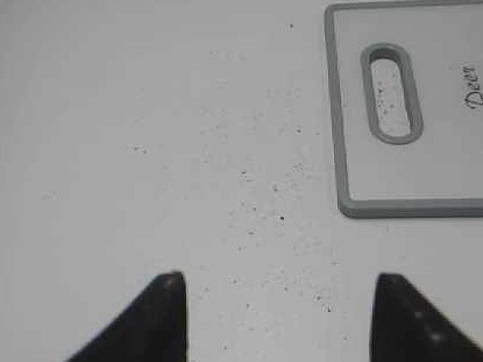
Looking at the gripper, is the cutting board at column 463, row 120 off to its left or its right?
right
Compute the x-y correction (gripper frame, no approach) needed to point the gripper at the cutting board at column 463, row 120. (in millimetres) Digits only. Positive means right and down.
143, 49
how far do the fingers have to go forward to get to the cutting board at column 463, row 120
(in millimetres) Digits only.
320
